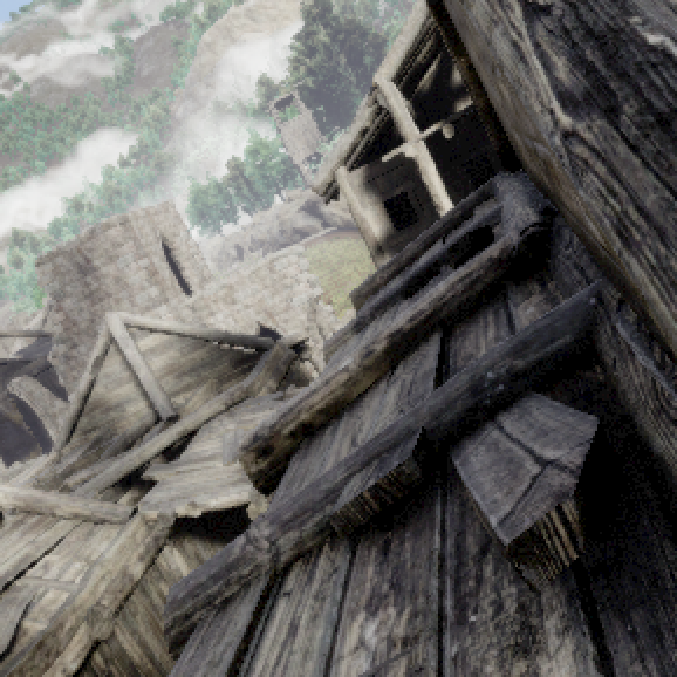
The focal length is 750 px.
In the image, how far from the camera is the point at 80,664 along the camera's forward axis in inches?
496

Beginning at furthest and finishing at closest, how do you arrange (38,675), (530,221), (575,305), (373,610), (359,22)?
(359,22)
(38,675)
(530,221)
(575,305)
(373,610)

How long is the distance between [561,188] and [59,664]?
11914 mm

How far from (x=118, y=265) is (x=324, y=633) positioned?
3107 centimetres

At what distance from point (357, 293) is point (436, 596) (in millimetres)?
7371

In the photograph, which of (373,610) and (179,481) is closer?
(373,610)

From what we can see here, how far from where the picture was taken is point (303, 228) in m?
63.0

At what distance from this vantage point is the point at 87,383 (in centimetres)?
2513

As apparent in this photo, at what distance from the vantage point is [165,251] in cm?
3745

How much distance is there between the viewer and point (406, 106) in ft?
58.5

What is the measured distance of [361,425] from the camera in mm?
4204

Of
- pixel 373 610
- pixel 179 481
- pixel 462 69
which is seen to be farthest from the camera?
pixel 179 481

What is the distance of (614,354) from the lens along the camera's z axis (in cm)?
244

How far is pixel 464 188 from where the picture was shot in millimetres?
19687

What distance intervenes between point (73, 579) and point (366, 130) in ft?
41.4

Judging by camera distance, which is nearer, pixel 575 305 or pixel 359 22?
pixel 575 305

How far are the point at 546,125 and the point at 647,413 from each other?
840 millimetres

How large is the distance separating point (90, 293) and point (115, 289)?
3.90 ft

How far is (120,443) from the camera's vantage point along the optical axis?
22.1m

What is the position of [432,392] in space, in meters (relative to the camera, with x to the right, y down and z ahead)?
(0.45, 0.23, 3.54)

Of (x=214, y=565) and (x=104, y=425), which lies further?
(x=104, y=425)

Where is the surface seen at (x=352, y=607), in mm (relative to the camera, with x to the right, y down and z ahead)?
(59, 858, 2572)

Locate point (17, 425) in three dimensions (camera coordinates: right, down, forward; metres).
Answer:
(-16.41, 4.15, 41.03)
